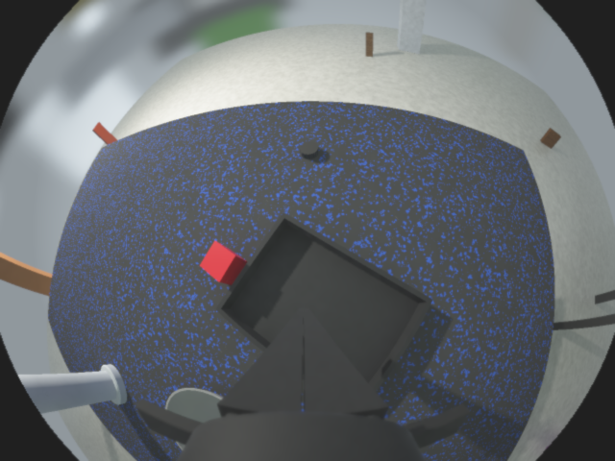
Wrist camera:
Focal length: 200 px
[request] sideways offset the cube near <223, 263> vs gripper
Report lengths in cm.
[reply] I'd say 9 centimeters left.
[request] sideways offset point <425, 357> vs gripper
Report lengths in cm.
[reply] I'd say 14 centimeters right.
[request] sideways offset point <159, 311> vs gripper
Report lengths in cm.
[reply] I'd say 23 centimeters left.
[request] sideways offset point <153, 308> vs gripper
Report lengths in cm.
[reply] I'd say 25 centimeters left.
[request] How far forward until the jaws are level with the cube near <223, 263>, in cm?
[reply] 6 centimeters from the fingertips.
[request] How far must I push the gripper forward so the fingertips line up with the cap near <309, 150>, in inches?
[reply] About 5 inches.
